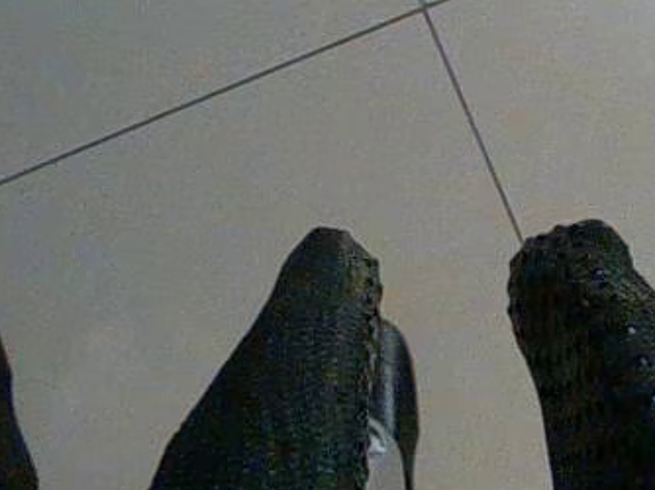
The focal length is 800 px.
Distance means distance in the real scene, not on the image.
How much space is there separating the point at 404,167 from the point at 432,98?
0.06m

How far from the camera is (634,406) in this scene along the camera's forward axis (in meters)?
0.07

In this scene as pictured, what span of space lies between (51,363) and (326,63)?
319 mm

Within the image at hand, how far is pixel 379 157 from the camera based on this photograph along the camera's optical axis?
2.049ft

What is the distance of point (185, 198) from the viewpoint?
2.103 ft

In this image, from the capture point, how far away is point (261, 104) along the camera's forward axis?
0.64 meters

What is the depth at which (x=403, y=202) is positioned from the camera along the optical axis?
2.040 ft

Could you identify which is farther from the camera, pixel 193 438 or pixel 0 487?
pixel 0 487

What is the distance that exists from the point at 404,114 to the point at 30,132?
303mm

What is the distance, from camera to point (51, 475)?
2.120 feet

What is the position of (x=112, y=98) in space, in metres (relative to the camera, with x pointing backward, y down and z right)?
(-0.649, -0.119, -0.172)

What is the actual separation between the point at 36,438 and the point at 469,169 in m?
0.40

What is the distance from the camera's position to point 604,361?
0.07m

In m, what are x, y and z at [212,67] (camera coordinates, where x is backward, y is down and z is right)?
(-0.641, -0.144, -0.092)

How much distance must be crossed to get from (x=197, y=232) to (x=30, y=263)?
0.14m

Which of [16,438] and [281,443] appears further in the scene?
[16,438]

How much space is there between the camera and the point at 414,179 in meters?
0.62

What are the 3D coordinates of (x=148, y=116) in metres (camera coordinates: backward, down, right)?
(-0.646, -0.104, -0.143)

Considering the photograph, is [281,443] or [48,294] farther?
[48,294]

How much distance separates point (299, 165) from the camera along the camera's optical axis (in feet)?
2.07

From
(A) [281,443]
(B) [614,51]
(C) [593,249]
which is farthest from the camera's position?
(B) [614,51]

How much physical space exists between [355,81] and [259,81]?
0.08 meters

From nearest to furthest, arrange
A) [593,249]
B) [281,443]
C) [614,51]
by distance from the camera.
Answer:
[281,443]
[593,249]
[614,51]
